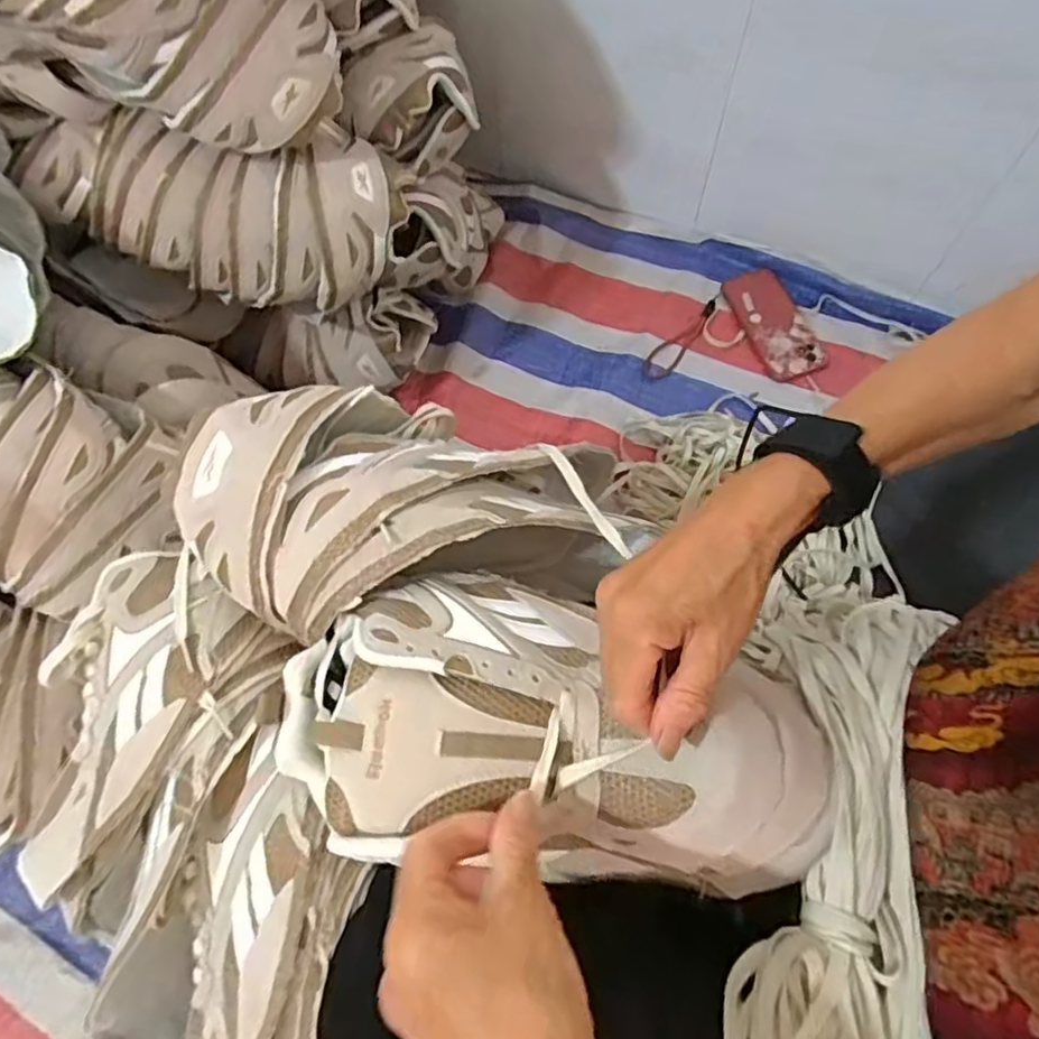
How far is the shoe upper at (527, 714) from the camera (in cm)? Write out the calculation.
Opposite edges: (282, 711), (832, 768)
Real size: about 27.9 cm
Apparent size = sqrt((832 - 282)^2 + (768 - 711)^2) = 553 px
Focal length: about 690 px
Depth = focal length * real size / apparent size = 690 * 27.9 / 553 = 34.8 cm
